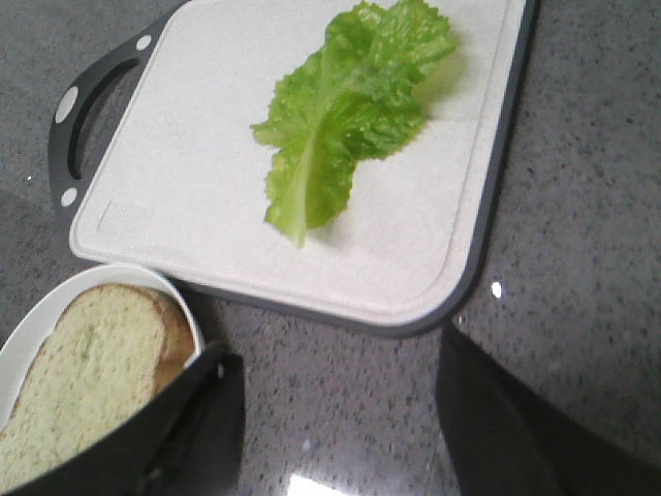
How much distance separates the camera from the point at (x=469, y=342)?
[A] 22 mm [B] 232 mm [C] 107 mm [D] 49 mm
C

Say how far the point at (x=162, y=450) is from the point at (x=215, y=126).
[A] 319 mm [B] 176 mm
A

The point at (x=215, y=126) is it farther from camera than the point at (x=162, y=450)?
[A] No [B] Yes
B

